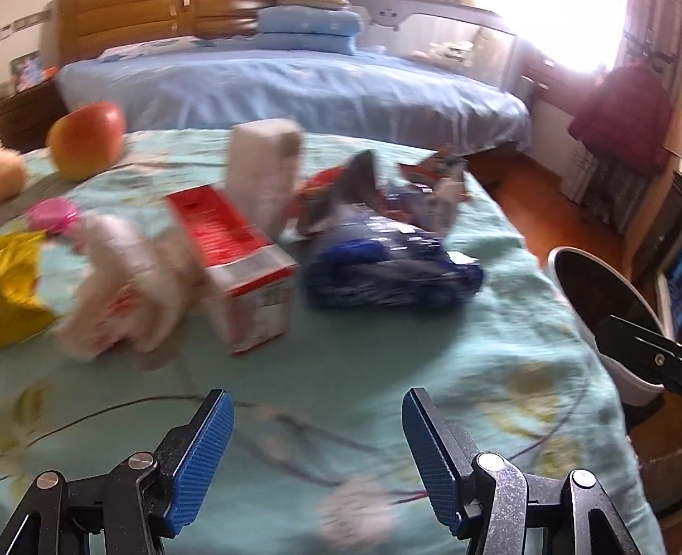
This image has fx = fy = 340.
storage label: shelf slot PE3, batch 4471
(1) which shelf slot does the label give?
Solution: the label gives shelf slot PE3.
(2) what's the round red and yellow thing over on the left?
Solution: it looks like an apple.
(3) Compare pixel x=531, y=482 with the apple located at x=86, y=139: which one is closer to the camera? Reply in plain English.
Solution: That would be pixel x=531, y=482.
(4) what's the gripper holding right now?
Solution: nothing, it's open and empty
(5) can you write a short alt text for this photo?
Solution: a robot gripper reaches over a patterned cloth scattered with packages and fruit in a bedroom.
